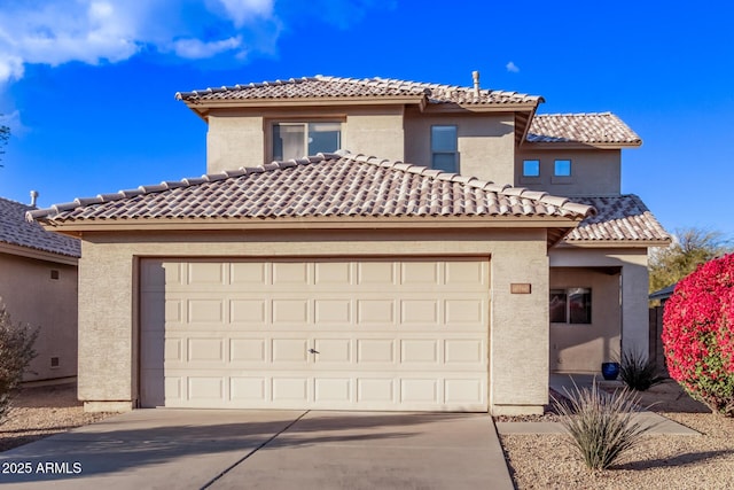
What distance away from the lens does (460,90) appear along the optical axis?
18.9 m

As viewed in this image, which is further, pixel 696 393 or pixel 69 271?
pixel 69 271

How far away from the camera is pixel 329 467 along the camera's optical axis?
779 cm

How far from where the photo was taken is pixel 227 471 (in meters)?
7.62

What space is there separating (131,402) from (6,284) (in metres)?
5.55

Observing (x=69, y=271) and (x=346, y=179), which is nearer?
(x=346, y=179)

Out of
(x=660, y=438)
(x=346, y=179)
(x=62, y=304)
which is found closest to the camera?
(x=660, y=438)

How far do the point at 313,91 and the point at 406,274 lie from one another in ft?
26.0

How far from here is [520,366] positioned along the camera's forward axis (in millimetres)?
10977

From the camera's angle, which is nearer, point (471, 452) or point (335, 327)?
point (471, 452)

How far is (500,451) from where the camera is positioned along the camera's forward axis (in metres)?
8.52

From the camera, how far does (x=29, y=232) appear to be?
16.9 m

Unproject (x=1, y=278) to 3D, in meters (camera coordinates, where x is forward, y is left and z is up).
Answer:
(14.76, 8.06, -0.73)

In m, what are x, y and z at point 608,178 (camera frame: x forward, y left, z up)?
(20.89, -7.54, 2.08)

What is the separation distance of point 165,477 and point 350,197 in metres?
6.07

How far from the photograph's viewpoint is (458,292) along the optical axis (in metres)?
11.4

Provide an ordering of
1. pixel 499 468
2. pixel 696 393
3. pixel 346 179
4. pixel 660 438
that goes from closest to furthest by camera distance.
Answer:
pixel 499 468 < pixel 660 438 < pixel 696 393 < pixel 346 179

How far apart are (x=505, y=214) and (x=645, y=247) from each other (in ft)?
27.8

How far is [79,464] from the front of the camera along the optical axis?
797cm

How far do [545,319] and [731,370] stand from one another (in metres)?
2.88

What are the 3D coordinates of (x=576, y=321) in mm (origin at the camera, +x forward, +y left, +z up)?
(19703, -6163, -2262)

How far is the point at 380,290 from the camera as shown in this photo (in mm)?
11500

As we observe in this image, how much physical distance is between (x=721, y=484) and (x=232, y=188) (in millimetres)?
9408
